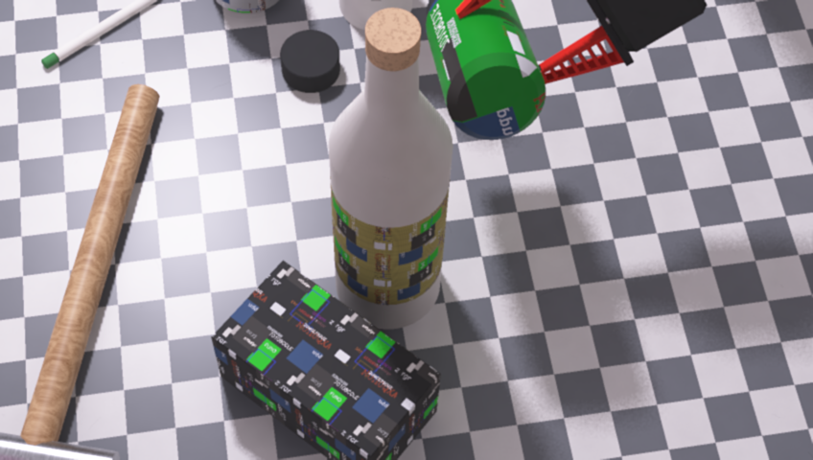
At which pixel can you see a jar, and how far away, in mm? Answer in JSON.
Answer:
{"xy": [485, 68], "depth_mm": 860}

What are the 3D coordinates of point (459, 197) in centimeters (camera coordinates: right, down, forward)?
(4.0, -2.4, 105.3)

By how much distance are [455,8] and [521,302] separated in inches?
8.81

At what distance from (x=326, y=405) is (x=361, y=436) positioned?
0.031m

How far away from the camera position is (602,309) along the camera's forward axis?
1010mm

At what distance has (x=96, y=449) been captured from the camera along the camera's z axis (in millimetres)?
929

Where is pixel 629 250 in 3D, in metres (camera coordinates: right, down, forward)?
(0.164, 0.015, 1.034)

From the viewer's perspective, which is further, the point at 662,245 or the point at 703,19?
the point at 703,19

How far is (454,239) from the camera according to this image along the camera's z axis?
1.036m

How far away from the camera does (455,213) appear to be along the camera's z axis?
41.19 inches

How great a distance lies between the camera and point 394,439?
2.980ft

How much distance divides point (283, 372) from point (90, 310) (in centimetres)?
16.2

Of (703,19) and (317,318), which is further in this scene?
(703,19)

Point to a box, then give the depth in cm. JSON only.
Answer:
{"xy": [325, 370], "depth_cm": 90.9}

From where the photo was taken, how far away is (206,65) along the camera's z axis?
1.106 metres

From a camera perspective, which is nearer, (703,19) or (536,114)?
(536,114)

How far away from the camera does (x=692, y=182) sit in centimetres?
106.3

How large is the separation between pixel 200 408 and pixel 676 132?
16.52 inches

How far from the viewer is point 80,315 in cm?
97.3
